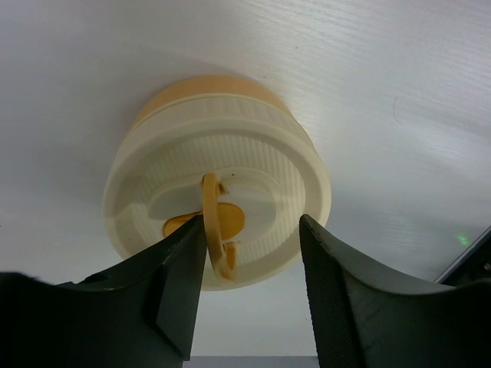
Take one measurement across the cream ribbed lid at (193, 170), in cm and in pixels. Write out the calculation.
Actual size ≈ 11.4 cm
Edges: (122, 142), (325, 224)
Size in pixels = √((325 − 122)² + (224 − 142)²) = 219 px
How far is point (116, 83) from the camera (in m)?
0.17
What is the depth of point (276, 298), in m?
0.32
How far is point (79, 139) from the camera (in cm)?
18.6
